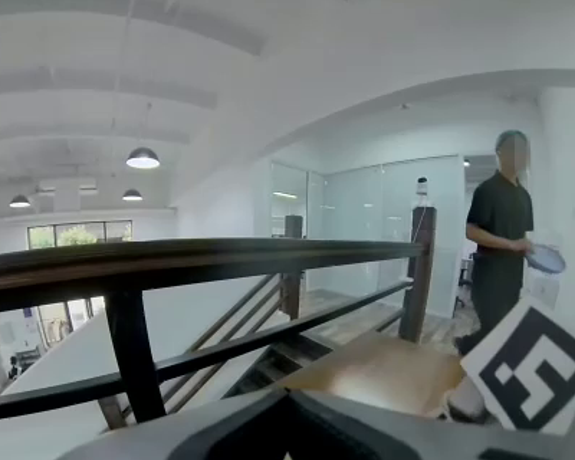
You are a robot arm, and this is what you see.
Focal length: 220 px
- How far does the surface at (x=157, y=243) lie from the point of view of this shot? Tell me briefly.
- The surface at (x=157, y=243) lies at roughly 0.301 m from the camera.
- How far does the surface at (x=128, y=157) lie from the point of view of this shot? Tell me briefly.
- The surface at (x=128, y=157) lies at roughly 3.022 m from the camera.
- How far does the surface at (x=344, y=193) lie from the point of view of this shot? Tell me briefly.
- The surface at (x=344, y=193) lies at roughly 4.297 m from the camera.
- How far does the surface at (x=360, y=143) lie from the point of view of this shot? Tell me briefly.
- The surface at (x=360, y=143) lies at roughly 3.931 m from the camera.
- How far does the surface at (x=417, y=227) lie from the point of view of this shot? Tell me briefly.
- The surface at (x=417, y=227) lies at roughly 1.453 m from the camera.
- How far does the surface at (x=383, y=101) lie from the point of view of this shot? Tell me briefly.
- The surface at (x=383, y=101) lies at roughly 1.700 m from the camera.
